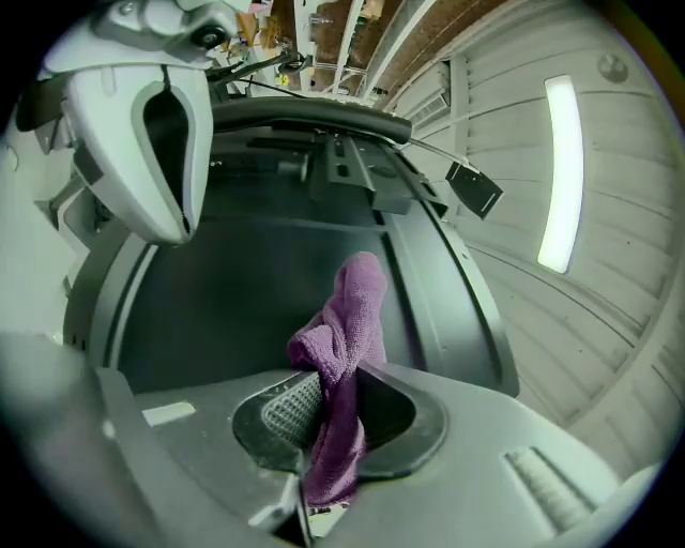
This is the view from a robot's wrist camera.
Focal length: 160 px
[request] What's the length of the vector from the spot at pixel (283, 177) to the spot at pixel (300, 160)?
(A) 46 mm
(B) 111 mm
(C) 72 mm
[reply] A
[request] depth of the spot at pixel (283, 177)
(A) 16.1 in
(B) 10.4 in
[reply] B
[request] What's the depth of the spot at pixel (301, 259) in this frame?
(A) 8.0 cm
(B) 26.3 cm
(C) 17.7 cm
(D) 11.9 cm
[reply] C
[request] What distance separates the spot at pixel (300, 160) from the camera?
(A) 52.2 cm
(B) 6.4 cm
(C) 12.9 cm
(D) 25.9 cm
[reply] D
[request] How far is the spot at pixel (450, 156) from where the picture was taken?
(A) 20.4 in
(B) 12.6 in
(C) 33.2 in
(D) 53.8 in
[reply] B
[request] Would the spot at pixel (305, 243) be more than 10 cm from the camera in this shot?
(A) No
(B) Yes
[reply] B
